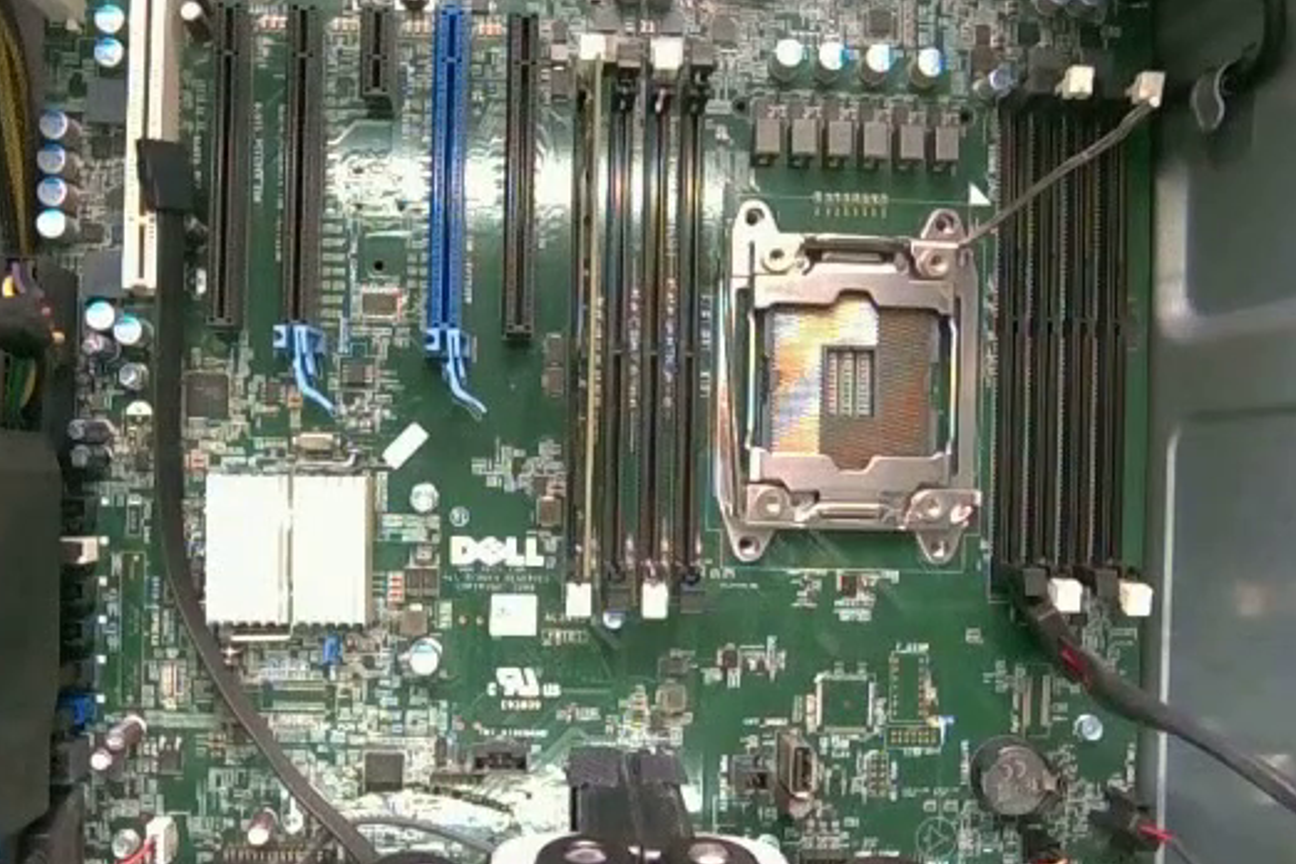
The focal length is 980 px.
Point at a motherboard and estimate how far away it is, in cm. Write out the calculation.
Location: (629, 418)
Edge pixels: (83, 367), (1143, 367)
Size in pixels = 1143 − 83 = 1060 px
Actual size ≈ 30.8 cm
Depth = focal length × actual size / size in pixels = 980 × 30.8 / 1060 = 28.5 cm
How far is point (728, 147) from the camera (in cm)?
28.3
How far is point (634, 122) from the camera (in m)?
0.279
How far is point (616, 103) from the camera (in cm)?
27.7
